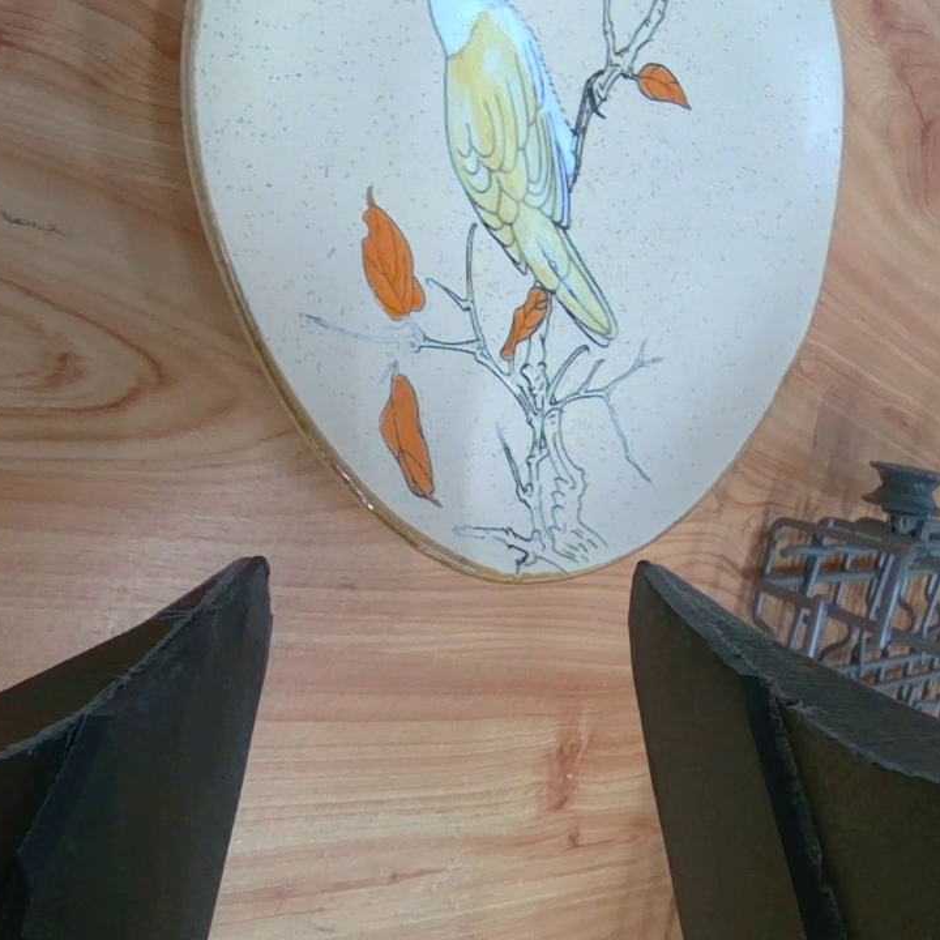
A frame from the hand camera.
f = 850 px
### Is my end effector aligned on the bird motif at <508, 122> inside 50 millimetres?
yes

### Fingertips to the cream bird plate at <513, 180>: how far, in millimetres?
around 111 millimetres

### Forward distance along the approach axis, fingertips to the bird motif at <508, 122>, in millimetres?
around 116 millimetres

